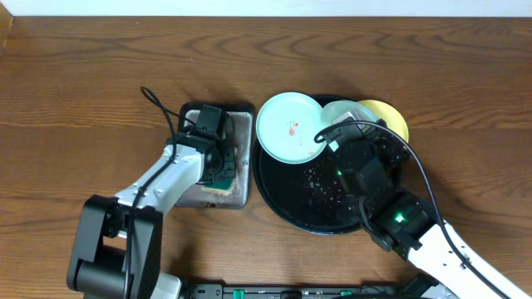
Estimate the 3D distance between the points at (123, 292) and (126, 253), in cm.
4.6
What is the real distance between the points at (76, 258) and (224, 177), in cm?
39.4
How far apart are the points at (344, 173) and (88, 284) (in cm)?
35.6
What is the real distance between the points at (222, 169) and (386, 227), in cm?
39.2
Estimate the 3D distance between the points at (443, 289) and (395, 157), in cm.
24.7
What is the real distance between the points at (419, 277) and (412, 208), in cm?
25.7
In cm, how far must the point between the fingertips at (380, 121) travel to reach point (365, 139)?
8.7
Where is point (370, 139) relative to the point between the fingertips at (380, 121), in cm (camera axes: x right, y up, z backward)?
-4.1, -3.7, 8.1
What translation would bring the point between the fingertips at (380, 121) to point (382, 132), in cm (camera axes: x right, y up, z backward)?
-2.5, -2.5, 9.5
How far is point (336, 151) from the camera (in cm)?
56.4
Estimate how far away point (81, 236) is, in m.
0.447
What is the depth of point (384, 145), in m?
0.624
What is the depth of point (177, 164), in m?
0.569
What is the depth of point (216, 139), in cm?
72.6
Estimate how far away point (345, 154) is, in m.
0.551
